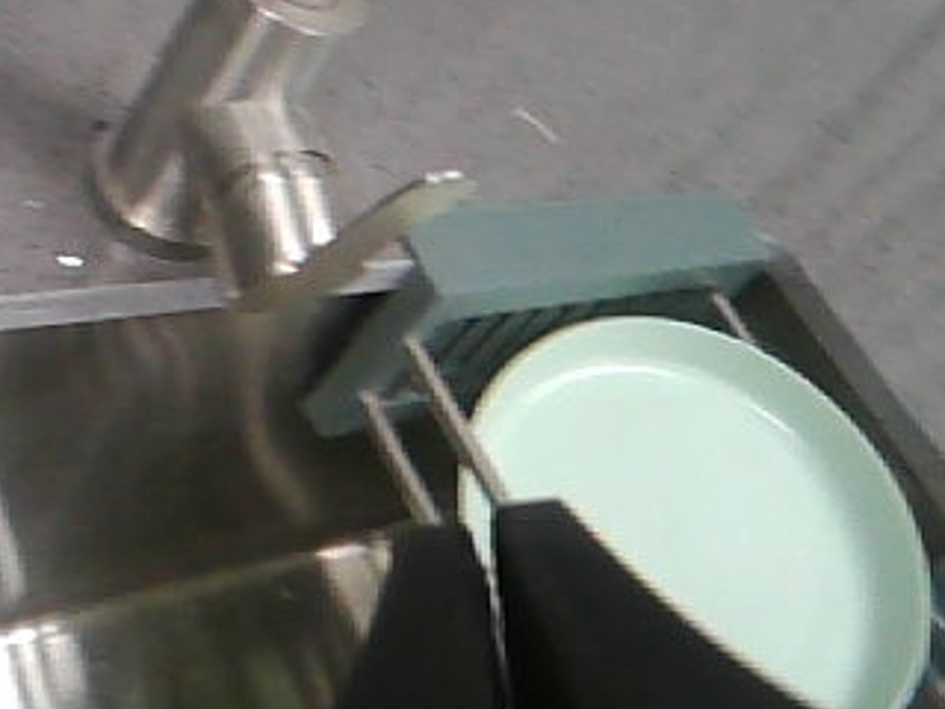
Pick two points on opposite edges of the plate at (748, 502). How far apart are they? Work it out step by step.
Real span ~ 17.0 cm
Edges: (528, 346), (928, 630)
Span in the image = sqrt((928 - 528)**2 + (630 - 346)**2) = 491 px
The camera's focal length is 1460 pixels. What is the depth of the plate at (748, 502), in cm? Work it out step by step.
Depth = focal length * real span / span in the image = 1460 * 17.0 / 491 = 50.5 cm
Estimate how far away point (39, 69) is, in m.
0.448
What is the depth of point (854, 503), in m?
0.558
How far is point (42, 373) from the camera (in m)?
0.412
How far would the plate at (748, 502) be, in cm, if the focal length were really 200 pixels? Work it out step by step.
Depth = focal length * real span / span in the image = 200 * 17.0 / 491 = 6.9 cm
